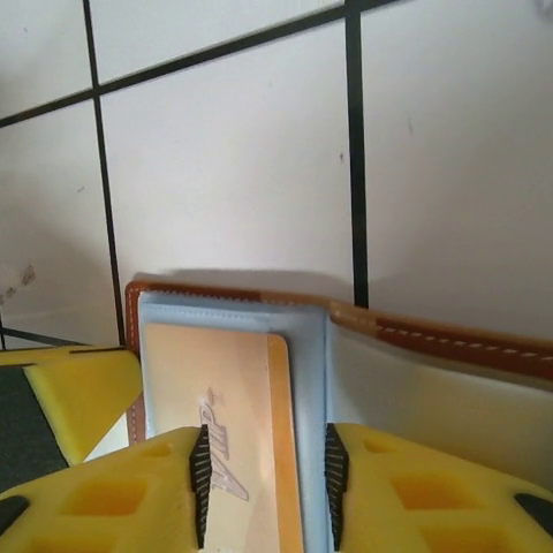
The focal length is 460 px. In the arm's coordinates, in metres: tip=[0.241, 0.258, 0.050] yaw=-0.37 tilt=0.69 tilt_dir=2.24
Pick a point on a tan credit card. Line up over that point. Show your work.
Tan credit card: pixel (224, 380)
Spot straight below the gripper: (331, 403)
Offset right in the image ≈ -0.032 m
Offset up in the image ≈ 0.002 m
Image right, in the arm's axes = (cos(yaw), sin(yaw)) = (cos(-0.37), sin(-0.37)) = (0.932, -0.362)
Image up, in the arm's axes = (-sin(yaw), cos(yaw)) = (0.362, 0.932)
Move = offset right * image right + offset up * image up = -0.032 * (0.932, -0.362) + 0.002 * (0.362, 0.932) = (-0.029, 0.013) m
New position = tip + move = (0.241, 0.258) + (-0.029, 0.013) = (0.212, 0.271) m
Distance to move = sqrt((-0.029)^2 + 0.013^2) = 0.032 m
Already lined up (within 0.02 m)? 0.032 >= 0.02, so no
